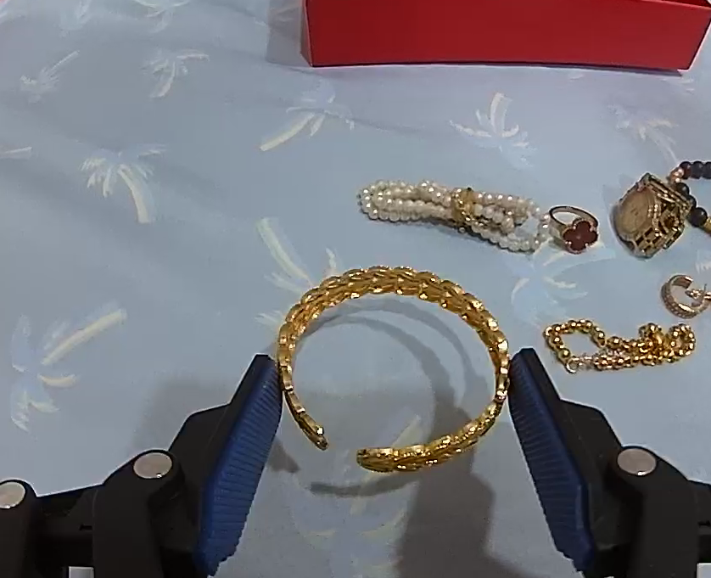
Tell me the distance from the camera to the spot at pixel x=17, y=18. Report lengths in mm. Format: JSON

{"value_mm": 313}

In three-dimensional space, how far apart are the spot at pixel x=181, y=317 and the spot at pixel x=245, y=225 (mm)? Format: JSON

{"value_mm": 44}

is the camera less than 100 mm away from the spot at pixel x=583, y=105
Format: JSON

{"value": false}

